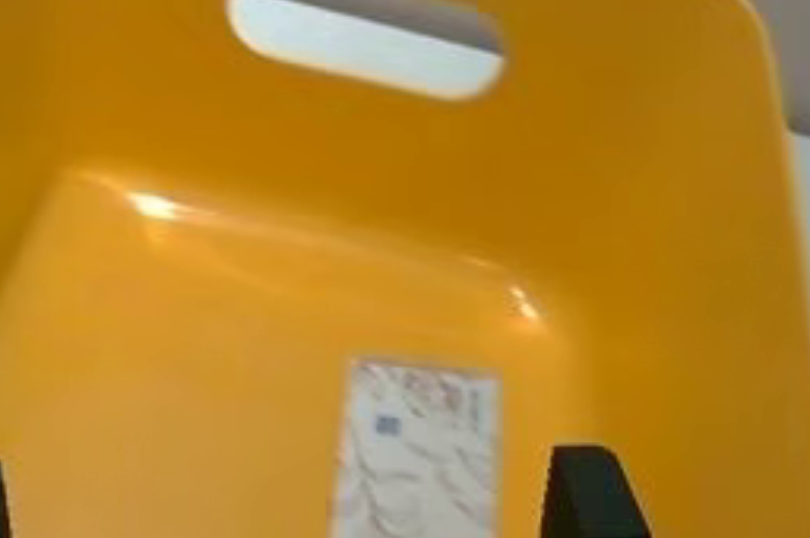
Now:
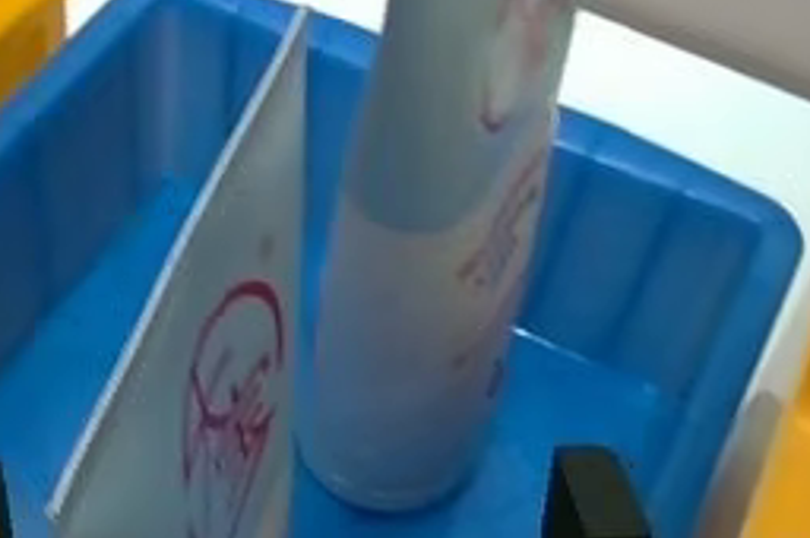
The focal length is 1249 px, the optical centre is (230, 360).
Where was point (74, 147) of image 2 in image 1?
out of view
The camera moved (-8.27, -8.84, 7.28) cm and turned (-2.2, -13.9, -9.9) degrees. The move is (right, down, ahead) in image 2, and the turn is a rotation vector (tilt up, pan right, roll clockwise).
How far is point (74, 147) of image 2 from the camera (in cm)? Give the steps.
Same point in image 1: out of view, so can't triangulate
Depth ≈ 31.0 cm
